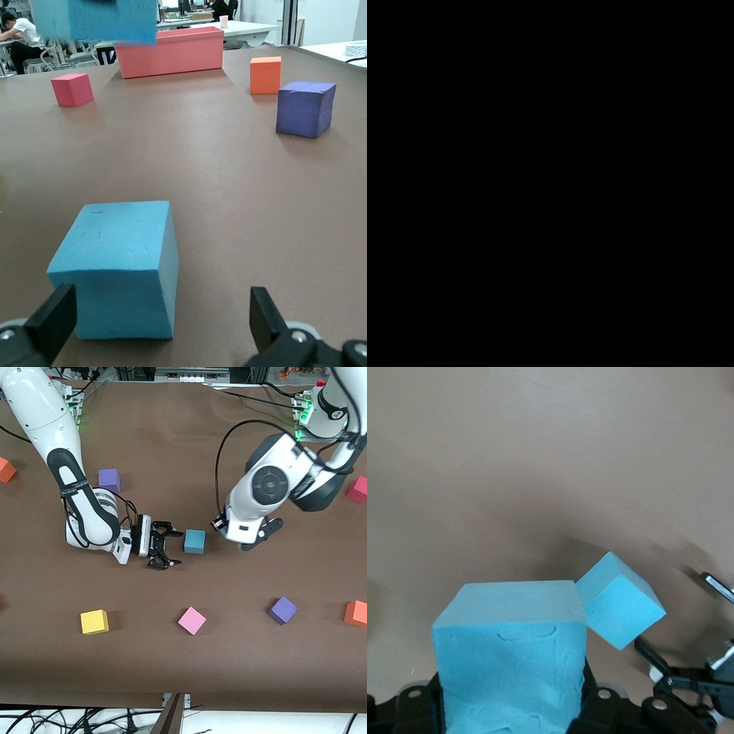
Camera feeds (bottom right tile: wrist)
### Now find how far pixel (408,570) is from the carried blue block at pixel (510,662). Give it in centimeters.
26.3 cm.

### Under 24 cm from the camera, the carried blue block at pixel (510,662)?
Yes.

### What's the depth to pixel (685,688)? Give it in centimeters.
27.9 cm.

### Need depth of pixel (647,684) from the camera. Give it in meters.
0.379 m.

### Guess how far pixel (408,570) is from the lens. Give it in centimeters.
33.3 cm.

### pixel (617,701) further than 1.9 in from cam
Yes.

